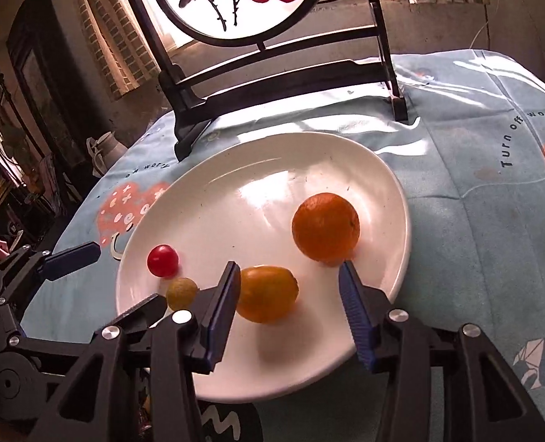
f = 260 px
Operator: If you measured straight from the spot at <264, 65> to the spot at <494, 327> with a ruler, what would you get?
1: 12 inches
2: 76 inches
3: 23 inches
4: 41 inches
Robot: 4
Operator: If you measured straight from the spot at <456, 45> to the spot at <265, 156> with a ruler, what would you get?
1: 67 inches
2: 37 inches
Robot: 2
Operator: If you measured straight from the spot at <258, 197> to the spot at <382, 138> with a ruler, what would you get?
1: 3 inches
2: 6 inches
Robot: 2
Operator: Give me the range from the camera to the spot at <258, 197>.
1: 23 inches
2: 10 inches
3: 15 inches
Robot: 2
Operator: Of the spot at <382, 138> and the spot at <302, 309>, which lies nearer to the camera?
1: the spot at <382, 138>
2: the spot at <302, 309>
Robot: 2
Operator: is the spot at <265, 156> nearer to camera compared to the spot at <264, 65>
1: No
2: Yes
Robot: 2
Operator: What is the distance between the camera and the spot at <456, 45>?
1: 74 inches
2: 41 inches
3: 23 inches
4: 13 inches
Robot: 3
Operator: Need depth of the spot at <494, 327> from the camera. Roughly is fine.
Robot: 4 inches
